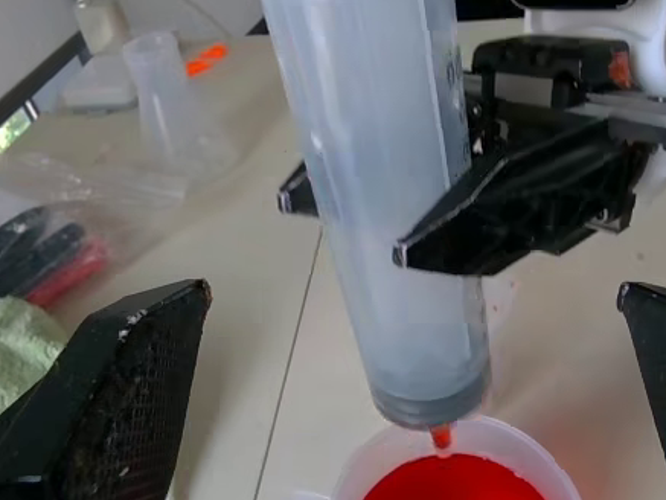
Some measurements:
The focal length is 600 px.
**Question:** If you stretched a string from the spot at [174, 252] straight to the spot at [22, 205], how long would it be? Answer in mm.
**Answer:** About 121 millimeters.

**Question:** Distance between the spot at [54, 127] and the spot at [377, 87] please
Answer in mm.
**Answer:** Around 698 millimeters, point to point.

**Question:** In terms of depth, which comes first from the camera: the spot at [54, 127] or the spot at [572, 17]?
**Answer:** It looks like the spot at [572, 17] is nearer.

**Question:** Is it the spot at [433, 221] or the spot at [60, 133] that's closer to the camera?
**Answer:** Closer: the spot at [433, 221]

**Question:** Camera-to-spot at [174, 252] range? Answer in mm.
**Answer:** That's 517 millimeters.

